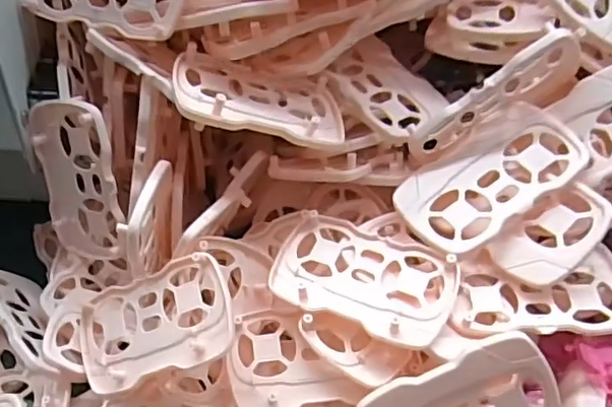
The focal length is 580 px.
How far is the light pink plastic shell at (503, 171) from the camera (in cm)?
29.4
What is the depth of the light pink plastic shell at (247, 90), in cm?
29.3
